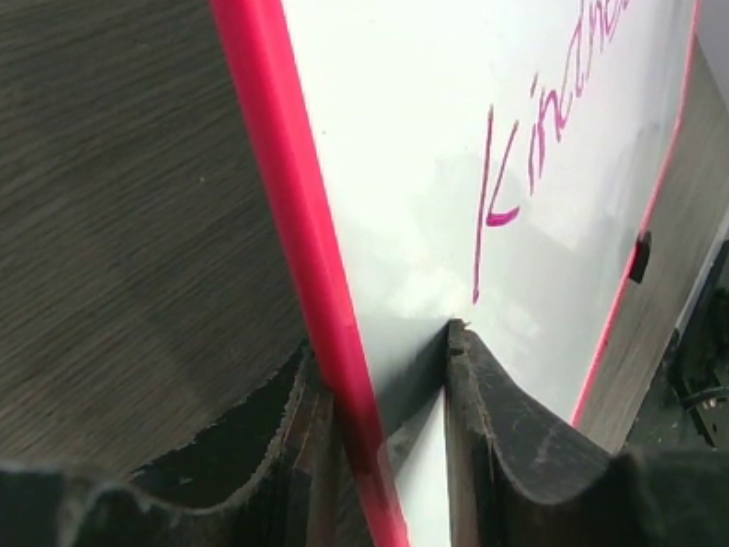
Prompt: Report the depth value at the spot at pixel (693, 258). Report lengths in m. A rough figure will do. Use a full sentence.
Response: The estimated depth of the spot at pixel (693, 258) from the camera is 0.56 meters.

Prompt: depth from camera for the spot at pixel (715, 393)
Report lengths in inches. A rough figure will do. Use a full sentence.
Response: From the viewpoint of this photo, the spot at pixel (715, 393) is 19 inches away.

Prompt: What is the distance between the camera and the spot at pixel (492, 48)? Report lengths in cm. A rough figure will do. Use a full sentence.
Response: From the viewpoint of this photo, the spot at pixel (492, 48) is 14 centimeters away.

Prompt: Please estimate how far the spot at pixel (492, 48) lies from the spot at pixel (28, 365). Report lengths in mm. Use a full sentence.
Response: The actual distance between the spot at pixel (492, 48) and the spot at pixel (28, 365) is close to 152 millimeters.

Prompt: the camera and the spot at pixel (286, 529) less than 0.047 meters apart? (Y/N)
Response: N

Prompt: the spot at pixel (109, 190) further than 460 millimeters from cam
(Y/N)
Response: N

